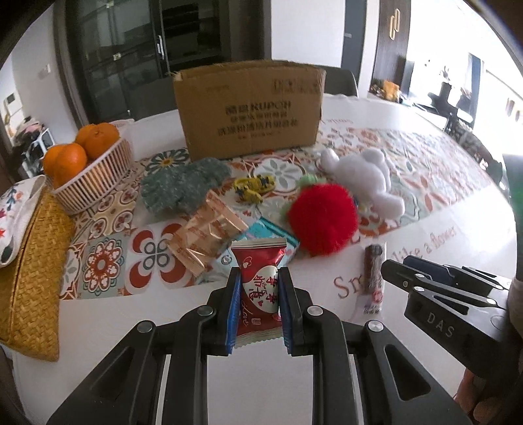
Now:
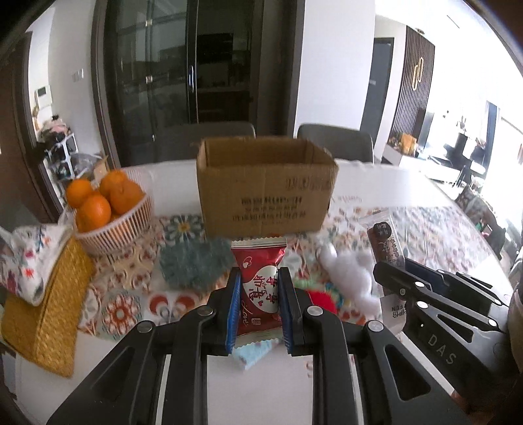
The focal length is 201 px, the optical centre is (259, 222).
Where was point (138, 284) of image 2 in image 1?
[119, 227]
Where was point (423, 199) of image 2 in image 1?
[415, 128]
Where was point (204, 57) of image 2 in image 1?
[171, 30]
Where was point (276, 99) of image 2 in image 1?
[250, 55]
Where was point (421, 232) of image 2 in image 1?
[420, 152]
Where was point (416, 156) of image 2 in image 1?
[400, 102]
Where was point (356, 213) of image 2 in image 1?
[349, 132]
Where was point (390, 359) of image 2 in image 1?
on the gripper
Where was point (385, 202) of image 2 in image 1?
[377, 125]
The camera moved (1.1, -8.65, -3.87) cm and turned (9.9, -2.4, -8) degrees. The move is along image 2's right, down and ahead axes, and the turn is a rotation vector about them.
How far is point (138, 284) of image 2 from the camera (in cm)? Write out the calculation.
Match in image 1: (119, 227)
Lens distortion: too large to triangulate
Depth ~ 29.2 cm
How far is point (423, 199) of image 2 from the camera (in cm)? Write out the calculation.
Match in image 1: (415, 128)
Lens distortion: too large to triangulate
Depth ~ 55.9 cm
